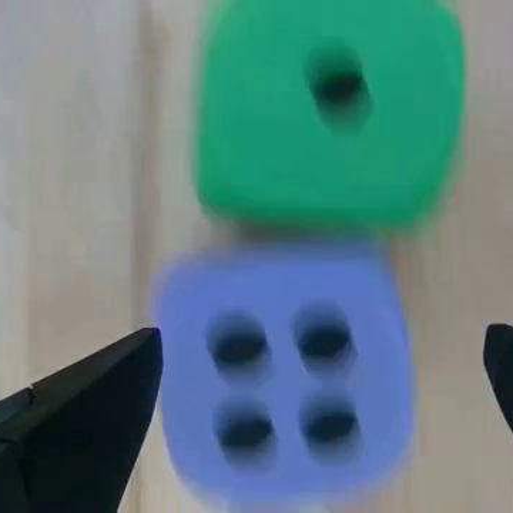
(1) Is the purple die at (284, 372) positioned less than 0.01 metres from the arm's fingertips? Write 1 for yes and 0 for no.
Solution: 0
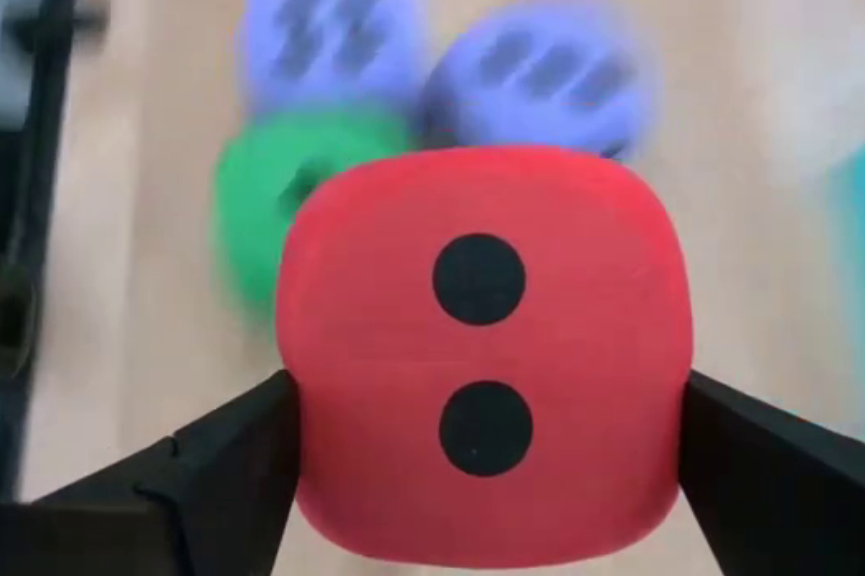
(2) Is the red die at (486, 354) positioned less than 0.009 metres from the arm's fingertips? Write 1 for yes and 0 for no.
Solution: 0
